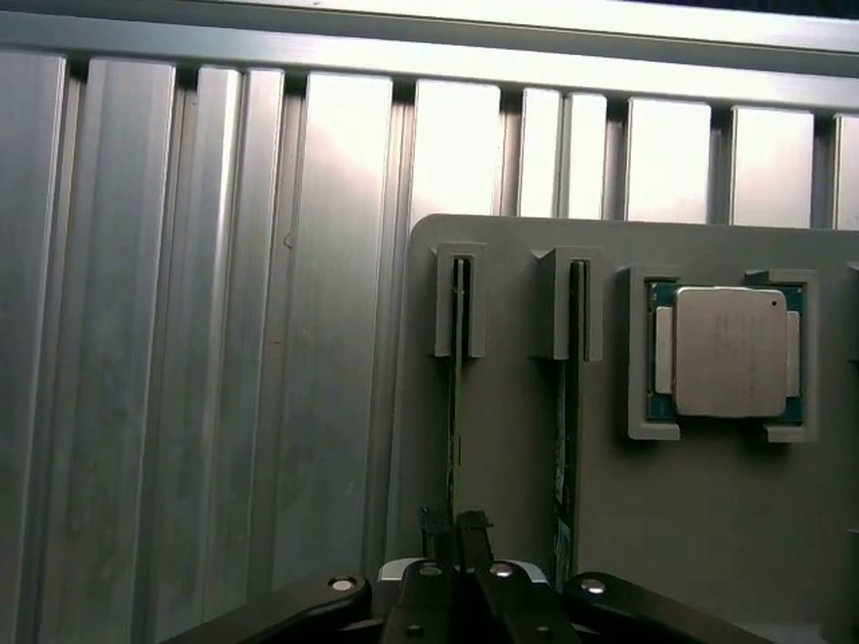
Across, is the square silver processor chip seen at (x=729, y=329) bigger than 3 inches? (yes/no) No
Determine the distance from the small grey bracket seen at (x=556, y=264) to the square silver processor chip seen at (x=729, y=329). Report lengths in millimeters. 61
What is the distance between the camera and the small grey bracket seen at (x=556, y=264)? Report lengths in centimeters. 16.0
